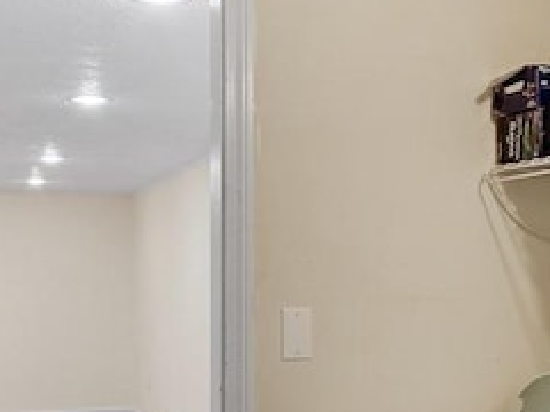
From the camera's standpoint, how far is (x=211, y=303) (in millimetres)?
2031

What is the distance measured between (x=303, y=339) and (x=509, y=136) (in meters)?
0.70

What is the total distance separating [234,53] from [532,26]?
789mm

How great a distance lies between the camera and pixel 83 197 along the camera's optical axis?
8596 mm

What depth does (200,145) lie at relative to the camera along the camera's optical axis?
540 centimetres

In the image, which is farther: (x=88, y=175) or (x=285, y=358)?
(x=88, y=175)

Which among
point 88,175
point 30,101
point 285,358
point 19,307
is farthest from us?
point 19,307

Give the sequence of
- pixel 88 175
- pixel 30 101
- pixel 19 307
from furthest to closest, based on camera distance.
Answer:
pixel 19 307, pixel 88 175, pixel 30 101

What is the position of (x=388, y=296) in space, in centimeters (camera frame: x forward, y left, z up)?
(207, -28, -22)

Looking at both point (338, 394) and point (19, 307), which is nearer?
point (338, 394)

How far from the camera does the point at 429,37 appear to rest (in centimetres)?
214

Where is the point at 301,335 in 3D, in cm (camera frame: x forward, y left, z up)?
(199, -6, -30)

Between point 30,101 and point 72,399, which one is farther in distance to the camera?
point 72,399

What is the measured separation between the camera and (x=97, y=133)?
486 centimetres

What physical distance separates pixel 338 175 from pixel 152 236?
235 inches

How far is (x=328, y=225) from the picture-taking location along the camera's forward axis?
2.04 m

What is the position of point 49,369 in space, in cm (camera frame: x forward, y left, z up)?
(843, 219, -161)

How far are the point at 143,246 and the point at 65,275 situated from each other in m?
0.89

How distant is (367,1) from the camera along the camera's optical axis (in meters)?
2.10

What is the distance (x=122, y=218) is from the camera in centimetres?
868

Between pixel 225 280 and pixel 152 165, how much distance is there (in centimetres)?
448

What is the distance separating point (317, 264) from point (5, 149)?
394cm

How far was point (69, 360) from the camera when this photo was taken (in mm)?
8495
